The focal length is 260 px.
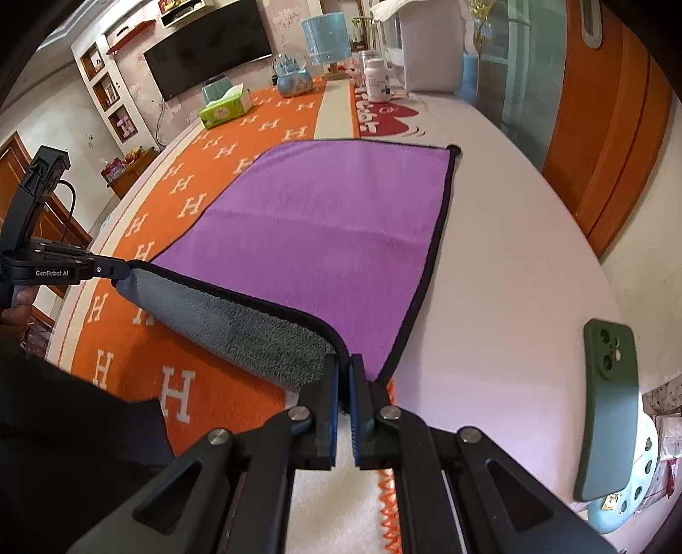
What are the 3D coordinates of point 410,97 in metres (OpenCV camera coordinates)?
(0.156, -0.444, 0.454)

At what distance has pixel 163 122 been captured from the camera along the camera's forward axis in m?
1.713

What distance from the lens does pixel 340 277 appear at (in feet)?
0.700

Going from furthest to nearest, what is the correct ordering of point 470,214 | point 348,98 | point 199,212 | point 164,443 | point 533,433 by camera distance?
1. point 348,98
2. point 199,212
3. point 470,214
4. point 164,443
5. point 533,433

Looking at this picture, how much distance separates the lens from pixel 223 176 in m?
0.365

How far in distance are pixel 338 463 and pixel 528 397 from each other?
0.140 metres

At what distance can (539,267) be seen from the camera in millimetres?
192

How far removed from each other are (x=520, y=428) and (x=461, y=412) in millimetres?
48

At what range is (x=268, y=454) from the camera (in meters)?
0.056

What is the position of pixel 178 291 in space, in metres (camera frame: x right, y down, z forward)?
(-0.123, -0.001, 0.169)

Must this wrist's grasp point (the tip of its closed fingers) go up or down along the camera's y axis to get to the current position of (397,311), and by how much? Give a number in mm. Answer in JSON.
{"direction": "up", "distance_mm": 23}

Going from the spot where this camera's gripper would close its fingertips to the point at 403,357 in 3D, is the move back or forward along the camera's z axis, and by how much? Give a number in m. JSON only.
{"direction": "forward", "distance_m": 0.046}

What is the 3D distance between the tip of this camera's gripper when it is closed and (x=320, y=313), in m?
0.074

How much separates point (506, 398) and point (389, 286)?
0.124 m

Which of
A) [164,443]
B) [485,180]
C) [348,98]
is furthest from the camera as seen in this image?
[348,98]

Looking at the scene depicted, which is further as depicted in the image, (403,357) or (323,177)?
(323,177)

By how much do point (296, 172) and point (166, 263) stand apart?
0.202 metres

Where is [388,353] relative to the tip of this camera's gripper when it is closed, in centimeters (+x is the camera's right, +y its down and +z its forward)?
(3.0, 0.4, 4.3)

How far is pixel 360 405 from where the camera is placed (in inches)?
3.12

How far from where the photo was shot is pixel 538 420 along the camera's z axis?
0.129 meters

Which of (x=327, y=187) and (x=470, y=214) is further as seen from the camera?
(x=327, y=187)

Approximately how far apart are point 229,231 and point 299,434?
25.8 centimetres

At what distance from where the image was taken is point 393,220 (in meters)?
0.239

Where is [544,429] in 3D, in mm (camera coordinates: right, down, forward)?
(145, 98, 124)

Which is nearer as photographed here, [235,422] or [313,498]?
[313,498]

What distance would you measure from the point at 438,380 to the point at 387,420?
0.107m

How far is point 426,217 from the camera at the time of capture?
23.6cm
